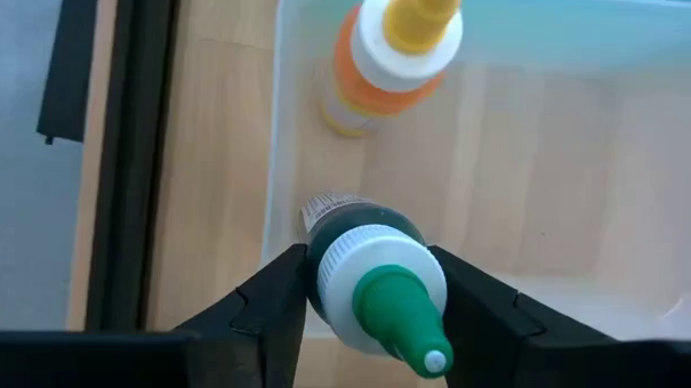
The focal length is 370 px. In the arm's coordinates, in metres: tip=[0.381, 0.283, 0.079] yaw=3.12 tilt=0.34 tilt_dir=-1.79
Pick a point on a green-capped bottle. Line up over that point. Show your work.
Green-capped bottle: pixel (376, 281)
Going straight down, the gripper lands at: (363, 260)
Gap right in the image ≈ -0.003 m
Gap up in the image ≈ 0.003 m
Image right, in the arm's axes = (cos(yaw), sin(yaw)) = (cos(3.12), sin(3.12)) = (-1.000, 0.022)
Image up, in the arm's axes = (-sin(yaw), cos(yaw)) = (-0.022, -1.000)
Move = gap right × image right + gap up × image up = -0.003 × (-1.000, 0.022) + 0.003 × (-0.022, -1.000) = (0.003, -0.003) m
Target = tip + move = (0.381, 0.283) + (0.003, -0.003) = (0.384, 0.280) m
Distance to move = √(0.003² + (-0.003)²) = 0.004 m
Lined up already (within 0.02 m)? 0.004 < 0.02, so yes
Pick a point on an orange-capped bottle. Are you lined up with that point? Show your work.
Orange-capped bottle: pixel (394, 50)
Going straight down, the gripper lands at: (363, 260)
Gap right in the image ≈ 0.005 m
Gap up in the image ≈ 0.055 m
Image right, in the arm's axes = (cos(yaw), sin(yaw)) = (cos(3.12), sin(3.12)) = (-1.000, 0.022)
Image up, in the arm's axes = (-sin(yaw), cos(yaw)) = (-0.022, -1.000)
Move = gap right × image right + gap up × image up = 0.005 × (-1.000, 0.022) + 0.055 × (-0.022, -1.000) = (-0.006, -0.055) m
Target = tip + move = (0.381, 0.283) + (-0.006, -0.055) = (0.375, 0.228) m
Distance to move = √((-0.006)² + (-0.055)²) = 0.055 m
Lined up (within 0.02 m)? 0.055 ≥ 0.02, so no
